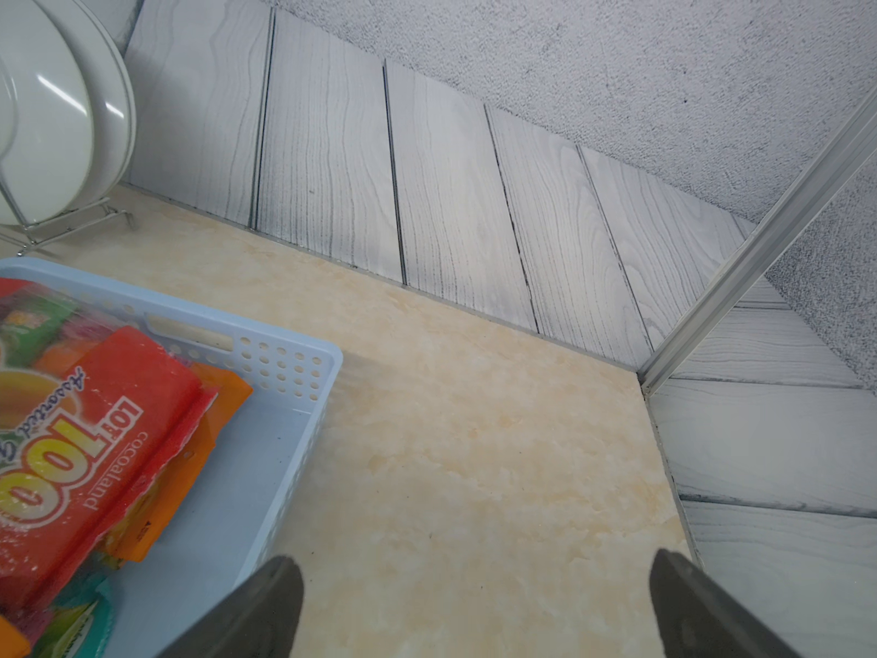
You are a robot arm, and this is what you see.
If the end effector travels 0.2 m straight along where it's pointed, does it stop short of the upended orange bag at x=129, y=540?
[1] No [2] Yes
[1] No
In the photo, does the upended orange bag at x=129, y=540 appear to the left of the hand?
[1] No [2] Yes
[2] Yes
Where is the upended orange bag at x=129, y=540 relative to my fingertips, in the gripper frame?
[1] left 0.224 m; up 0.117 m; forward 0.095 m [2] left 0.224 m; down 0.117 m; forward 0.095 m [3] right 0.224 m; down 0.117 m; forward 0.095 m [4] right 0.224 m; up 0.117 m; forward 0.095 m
[2] left 0.224 m; down 0.117 m; forward 0.095 m
